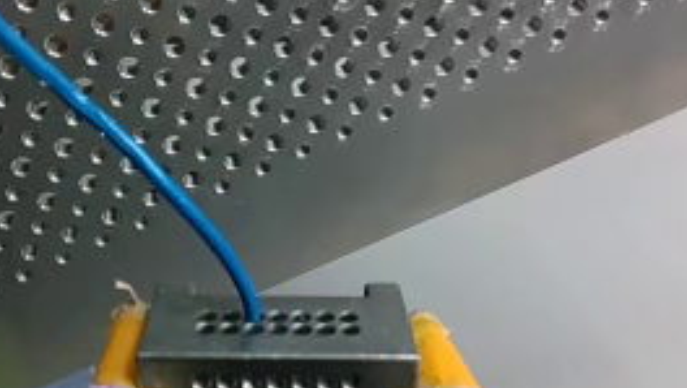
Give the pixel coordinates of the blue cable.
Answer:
(105, 131)

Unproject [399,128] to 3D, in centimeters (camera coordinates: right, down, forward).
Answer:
(2.5, -2.9, 35.9)

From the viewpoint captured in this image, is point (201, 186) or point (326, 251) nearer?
point (201, 186)

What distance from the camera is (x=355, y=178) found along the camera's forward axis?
1.206 ft

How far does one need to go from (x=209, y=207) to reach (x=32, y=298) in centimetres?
9.5

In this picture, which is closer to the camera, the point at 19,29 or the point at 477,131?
the point at 19,29

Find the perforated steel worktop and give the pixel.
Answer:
(443, 14)

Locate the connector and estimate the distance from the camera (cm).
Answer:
[274, 337], 11.5 cm

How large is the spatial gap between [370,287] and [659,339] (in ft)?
1.42

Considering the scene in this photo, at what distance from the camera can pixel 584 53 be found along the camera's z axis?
0.36 metres

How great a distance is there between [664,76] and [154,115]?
0.23 meters

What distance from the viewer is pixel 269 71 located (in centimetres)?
32.7

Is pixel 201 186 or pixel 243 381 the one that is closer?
pixel 243 381

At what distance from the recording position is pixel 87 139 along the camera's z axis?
0.32 meters

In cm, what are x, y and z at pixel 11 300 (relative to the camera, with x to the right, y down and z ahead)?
(-15.5, 5.0, 35.4)

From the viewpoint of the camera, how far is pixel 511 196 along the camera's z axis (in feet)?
1.32

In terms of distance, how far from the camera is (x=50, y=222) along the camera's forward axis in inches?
13.25

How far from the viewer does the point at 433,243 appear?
0.41 meters

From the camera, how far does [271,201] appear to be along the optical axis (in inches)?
14.27

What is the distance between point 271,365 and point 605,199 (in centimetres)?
34.1
